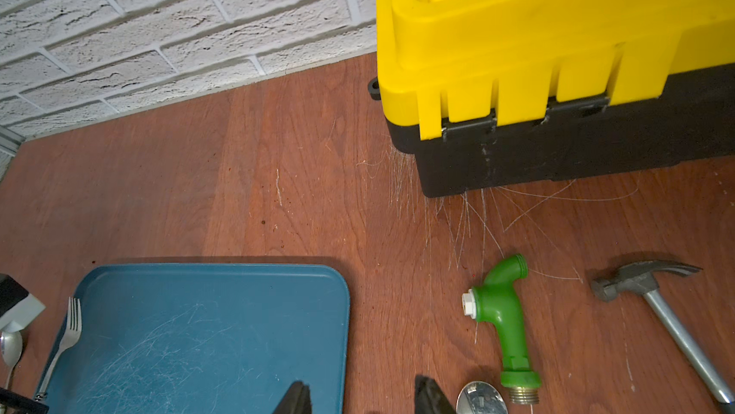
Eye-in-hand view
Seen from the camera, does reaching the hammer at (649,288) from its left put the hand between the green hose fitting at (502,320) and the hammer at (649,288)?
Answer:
yes
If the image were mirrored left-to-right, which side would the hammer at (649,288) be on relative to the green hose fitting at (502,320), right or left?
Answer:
left
